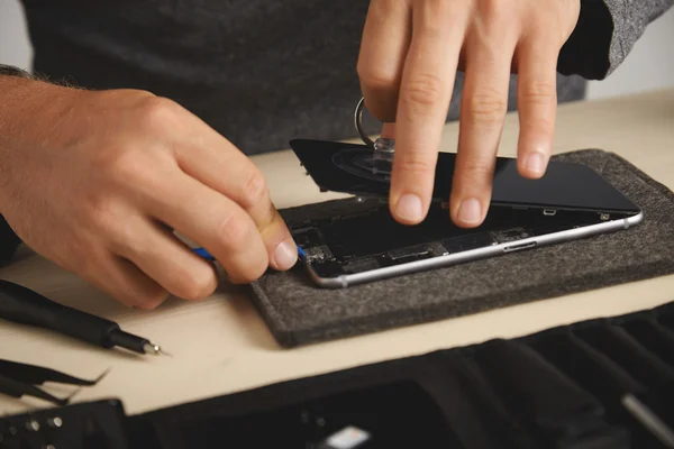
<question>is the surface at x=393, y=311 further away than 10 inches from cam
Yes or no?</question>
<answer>Yes</answer>
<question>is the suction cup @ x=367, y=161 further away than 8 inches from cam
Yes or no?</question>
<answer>Yes</answer>
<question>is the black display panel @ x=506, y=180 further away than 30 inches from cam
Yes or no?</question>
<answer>No</answer>
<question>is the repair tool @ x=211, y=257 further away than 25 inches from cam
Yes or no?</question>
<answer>No</answer>
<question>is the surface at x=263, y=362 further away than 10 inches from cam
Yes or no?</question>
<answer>Yes</answer>
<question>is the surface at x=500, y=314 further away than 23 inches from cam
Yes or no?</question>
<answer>No</answer>
